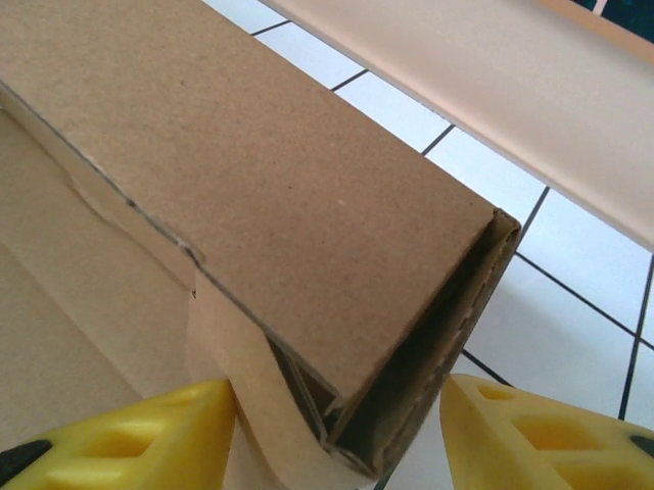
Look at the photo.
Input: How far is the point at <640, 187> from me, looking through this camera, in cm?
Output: 34.3
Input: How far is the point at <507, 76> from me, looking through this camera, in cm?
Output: 35.7
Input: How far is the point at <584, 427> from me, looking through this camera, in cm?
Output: 6.5
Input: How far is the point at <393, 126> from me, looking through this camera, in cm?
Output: 34.8
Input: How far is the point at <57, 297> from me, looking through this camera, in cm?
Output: 19.3
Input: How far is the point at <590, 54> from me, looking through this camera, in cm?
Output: 31.4
